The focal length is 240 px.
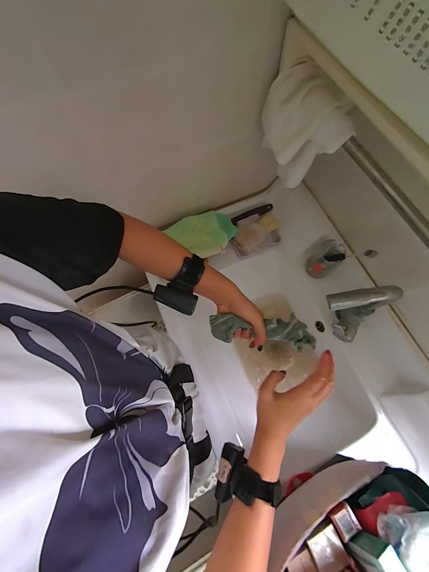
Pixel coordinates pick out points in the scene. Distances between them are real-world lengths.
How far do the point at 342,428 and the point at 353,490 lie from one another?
23.8cm

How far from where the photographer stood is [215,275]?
0.404m

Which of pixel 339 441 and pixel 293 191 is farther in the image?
pixel 293 191

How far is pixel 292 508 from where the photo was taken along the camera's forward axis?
0.370 metres

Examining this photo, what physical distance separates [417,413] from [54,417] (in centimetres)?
64.3

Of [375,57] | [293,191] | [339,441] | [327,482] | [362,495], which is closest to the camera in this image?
[375,57]

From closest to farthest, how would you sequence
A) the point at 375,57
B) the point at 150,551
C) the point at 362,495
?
the point at 150,551 < the point at 375,57 < the point at 362,495

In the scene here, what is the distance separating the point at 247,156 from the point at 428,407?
0.651 metres

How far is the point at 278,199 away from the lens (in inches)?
26.52

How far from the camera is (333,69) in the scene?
0.272 metres

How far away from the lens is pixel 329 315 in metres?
0.606

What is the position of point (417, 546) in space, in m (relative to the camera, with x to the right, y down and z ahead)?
(0.236, 0.301, 0.269)

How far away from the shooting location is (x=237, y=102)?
43.2cm

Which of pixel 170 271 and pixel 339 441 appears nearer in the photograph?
pixel 170 271

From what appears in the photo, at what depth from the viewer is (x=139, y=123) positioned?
0.408 metres

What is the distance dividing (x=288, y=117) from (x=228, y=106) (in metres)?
0.108

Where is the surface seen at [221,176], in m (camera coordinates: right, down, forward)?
(0.019, -0.256, 0.562)

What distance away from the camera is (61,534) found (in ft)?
0.497

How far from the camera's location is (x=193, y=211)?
63.2 centimetres

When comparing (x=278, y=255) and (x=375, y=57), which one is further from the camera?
(x=278, y=255)

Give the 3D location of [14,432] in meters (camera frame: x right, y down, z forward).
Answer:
(-0.129, 0.095, 0.161)

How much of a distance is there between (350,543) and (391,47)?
560mm

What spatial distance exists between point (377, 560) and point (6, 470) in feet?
1.237
